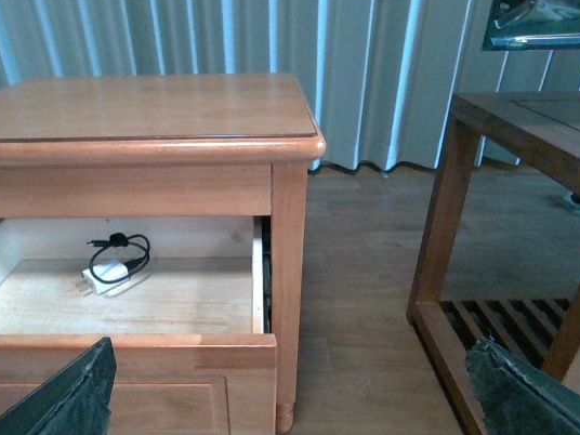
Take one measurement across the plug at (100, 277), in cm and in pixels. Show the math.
True size ~ 6.4 cm
Edges: (79, 287), (126, 267)
Size in pixels = sqrt((126 - 79)**2 + (287 - 267)**2) = 51 px
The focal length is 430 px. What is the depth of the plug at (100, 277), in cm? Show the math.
Distance from the camera = focal length * true size / size in pixels = 430 * 6.4 / 51 = 54.0 cm
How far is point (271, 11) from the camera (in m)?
1.338
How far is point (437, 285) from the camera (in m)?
0.850
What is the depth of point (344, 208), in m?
1.369
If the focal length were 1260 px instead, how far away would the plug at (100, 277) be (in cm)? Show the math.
Distance from the camera = focal length * true size / size in pixels = 1260 * 6.4 / 51 = 158.1 cm
